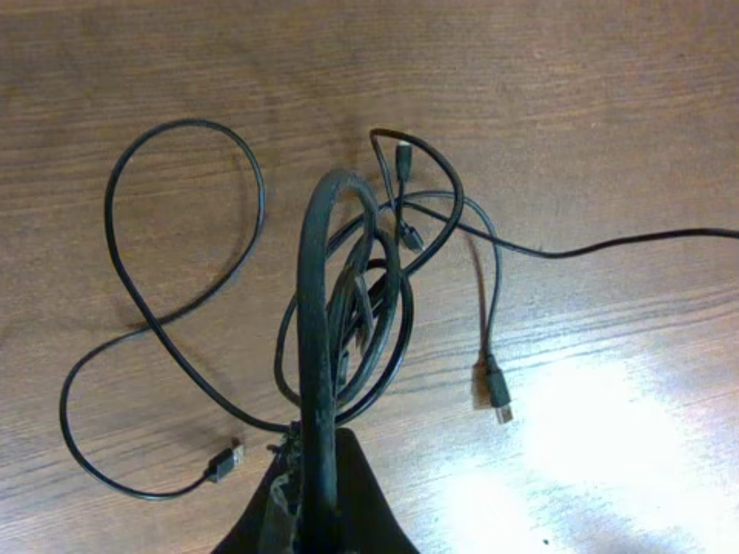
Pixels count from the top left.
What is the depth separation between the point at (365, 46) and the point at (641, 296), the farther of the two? 10 cm behind.
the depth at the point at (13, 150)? Looks like 25 cm.
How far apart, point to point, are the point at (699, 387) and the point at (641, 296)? 11 cm
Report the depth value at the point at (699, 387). Somewhere near 44 cm.
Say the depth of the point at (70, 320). Maybe 27 cm.
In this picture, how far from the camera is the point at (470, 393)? About 37 cm.
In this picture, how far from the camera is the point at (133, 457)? Approximately 30 cm.
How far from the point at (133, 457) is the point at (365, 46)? 29 cm
